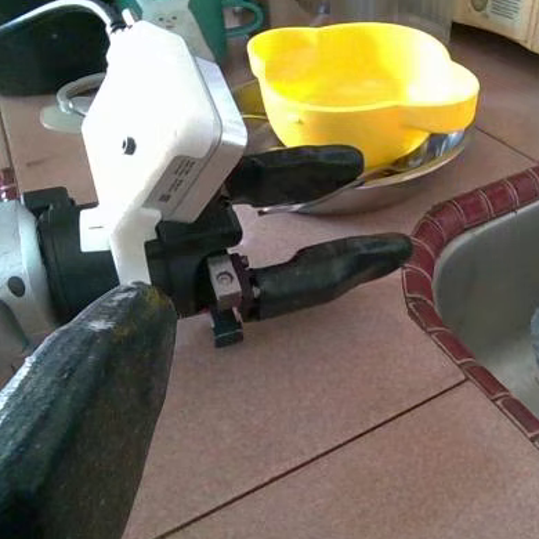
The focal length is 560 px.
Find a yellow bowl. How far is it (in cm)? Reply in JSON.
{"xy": [372, 87], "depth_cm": 34.8}
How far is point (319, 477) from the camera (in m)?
0.191
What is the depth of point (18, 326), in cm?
18.9
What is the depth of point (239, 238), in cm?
20.9
